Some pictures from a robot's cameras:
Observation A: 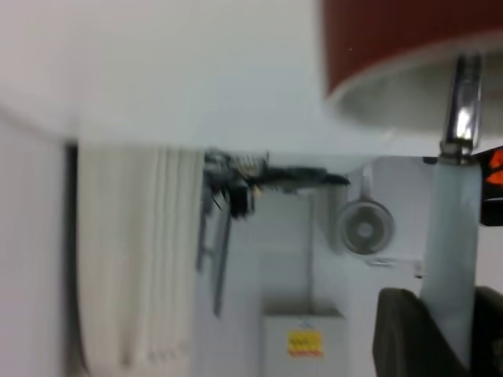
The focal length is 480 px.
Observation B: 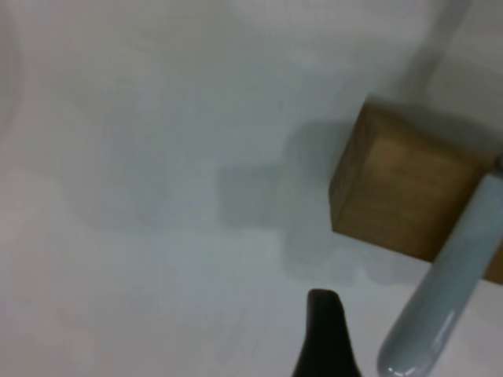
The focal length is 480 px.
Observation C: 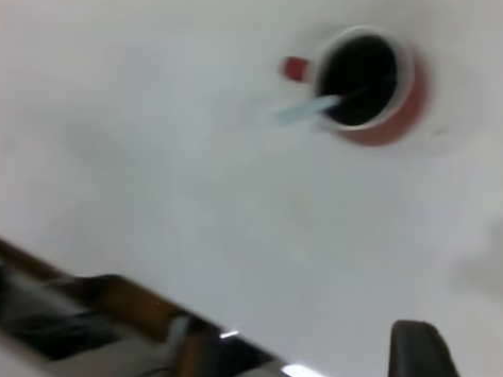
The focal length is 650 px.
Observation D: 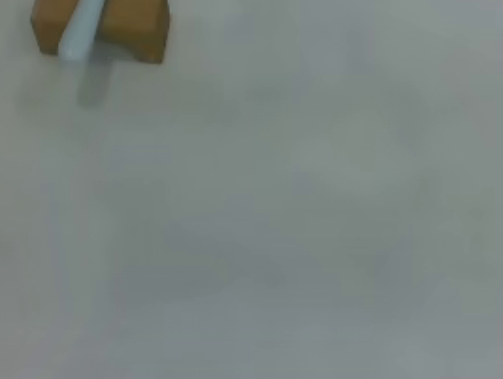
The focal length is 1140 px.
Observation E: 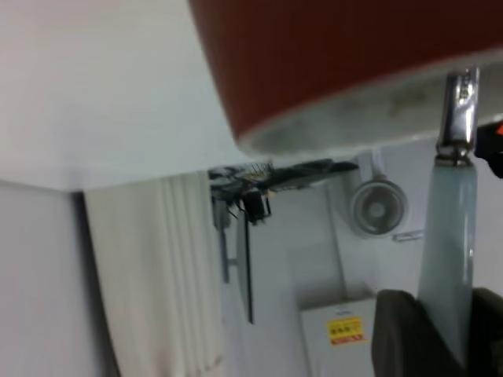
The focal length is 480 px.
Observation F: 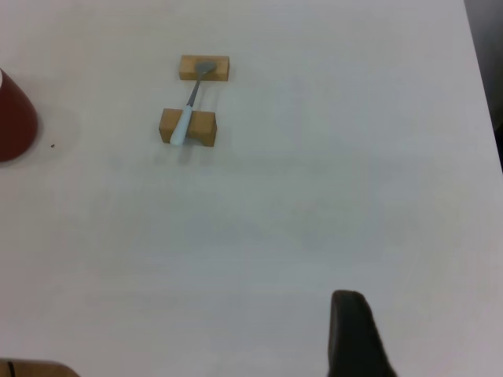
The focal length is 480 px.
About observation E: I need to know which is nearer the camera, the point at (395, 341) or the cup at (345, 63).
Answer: The cup at (345, 63)
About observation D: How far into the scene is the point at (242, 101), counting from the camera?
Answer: 589 millimetres
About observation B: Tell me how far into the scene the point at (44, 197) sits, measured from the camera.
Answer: 221 millimetres
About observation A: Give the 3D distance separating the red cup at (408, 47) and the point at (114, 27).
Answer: 187 millimetres
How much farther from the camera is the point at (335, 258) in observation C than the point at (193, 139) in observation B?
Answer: 424 millimetres
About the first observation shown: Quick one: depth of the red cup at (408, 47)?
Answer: 68 millimetres
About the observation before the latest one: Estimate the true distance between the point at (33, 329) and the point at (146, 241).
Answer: 152 millimetres
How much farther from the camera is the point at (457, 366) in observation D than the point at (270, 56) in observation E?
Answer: 445 millimetres
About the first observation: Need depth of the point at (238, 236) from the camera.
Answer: 1049 millimetres
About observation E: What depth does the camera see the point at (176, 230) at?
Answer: 552 millimetres
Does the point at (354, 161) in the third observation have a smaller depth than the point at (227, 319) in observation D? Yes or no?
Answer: No
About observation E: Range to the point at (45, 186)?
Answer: 468 millimetres
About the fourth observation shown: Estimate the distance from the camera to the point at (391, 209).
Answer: 559 millimetres
